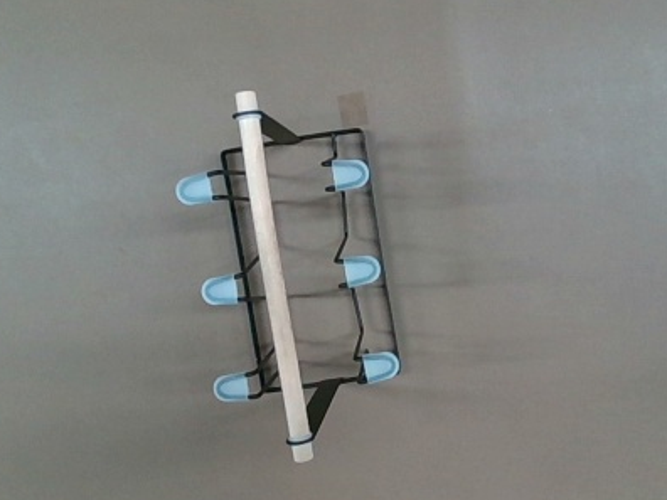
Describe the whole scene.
A black wire rack with light blue tips on its prongs sits against a plain grey surface. A pale rod runs along the rack, held near each end by a dark bracket. A small brownish square patch is visible near the top of the rack.
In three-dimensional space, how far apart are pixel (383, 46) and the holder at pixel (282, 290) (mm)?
277 mm.
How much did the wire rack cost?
The photo can't show what the rack cost, so I can't tell.
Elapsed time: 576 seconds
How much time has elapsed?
576 seconds
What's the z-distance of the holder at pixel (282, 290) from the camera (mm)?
427 mm.
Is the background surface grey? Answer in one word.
Yes
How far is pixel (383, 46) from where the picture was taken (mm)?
591 mm.
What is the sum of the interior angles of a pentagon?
The interior angles of a pentagon add up to 540 degrees.
